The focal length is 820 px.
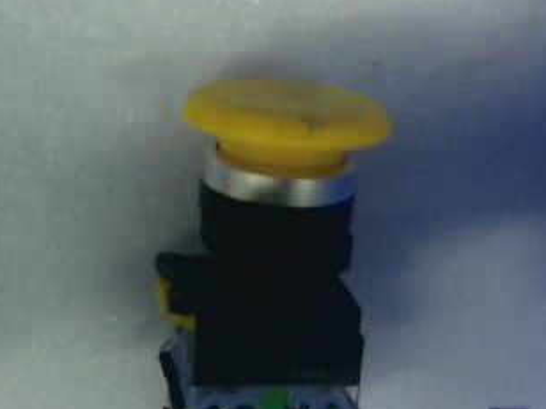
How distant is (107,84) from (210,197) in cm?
3.1

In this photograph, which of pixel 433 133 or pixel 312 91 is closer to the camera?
pixel 312 91

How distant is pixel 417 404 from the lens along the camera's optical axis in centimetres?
19.7

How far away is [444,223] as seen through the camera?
0.190m

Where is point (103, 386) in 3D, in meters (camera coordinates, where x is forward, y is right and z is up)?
(0.177, -0.036, -0.039)

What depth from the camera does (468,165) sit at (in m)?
0.189

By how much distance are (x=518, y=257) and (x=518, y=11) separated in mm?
56

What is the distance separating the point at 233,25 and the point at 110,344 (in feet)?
0.237

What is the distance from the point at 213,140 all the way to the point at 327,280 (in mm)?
34

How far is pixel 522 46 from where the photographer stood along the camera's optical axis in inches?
7.25

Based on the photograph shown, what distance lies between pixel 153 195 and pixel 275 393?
46mm

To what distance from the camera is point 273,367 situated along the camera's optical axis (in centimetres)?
15.6

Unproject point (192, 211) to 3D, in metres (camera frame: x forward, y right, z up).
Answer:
(0.174, -0.017, -0.002)

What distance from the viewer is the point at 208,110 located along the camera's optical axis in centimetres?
15.2

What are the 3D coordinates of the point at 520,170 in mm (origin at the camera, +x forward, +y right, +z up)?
(193, 55, 8)

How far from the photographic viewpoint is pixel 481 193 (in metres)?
0.191

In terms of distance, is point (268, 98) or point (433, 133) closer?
point (268, 98)

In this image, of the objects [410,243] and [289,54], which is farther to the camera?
[410,243]

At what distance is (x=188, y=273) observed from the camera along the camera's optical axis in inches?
6.42

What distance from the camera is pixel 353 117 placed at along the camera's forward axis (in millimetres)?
152

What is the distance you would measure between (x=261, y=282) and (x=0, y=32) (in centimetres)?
7.0
